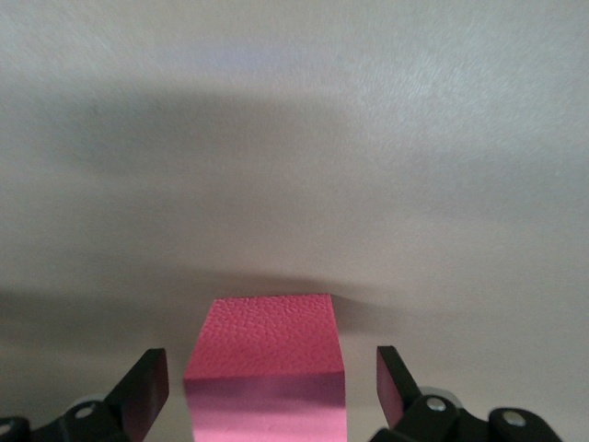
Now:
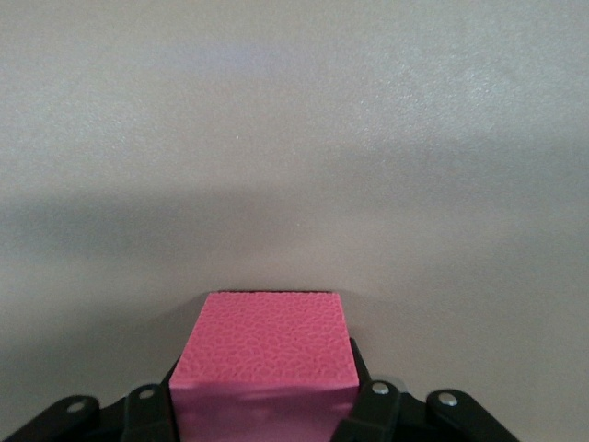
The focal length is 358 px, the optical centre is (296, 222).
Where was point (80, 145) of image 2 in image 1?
out of view
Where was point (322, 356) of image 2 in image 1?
moved
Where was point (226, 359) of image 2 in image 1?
moved
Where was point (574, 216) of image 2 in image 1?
[17, 274]
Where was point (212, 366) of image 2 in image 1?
moved
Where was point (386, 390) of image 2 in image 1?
on the gripper
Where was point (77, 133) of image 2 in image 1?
out of view
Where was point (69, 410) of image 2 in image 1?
on the gripper
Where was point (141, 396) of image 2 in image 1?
on the gripper
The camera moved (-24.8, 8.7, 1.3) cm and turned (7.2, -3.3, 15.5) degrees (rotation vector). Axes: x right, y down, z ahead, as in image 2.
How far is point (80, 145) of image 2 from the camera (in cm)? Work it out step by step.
Same point in image 1: out of view, so can't triangulate
Depth: about 15.8 cm
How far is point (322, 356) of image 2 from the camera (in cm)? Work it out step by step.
Same point in image 1: it moved, so can't triangulate
Depth: about 12.2 cm
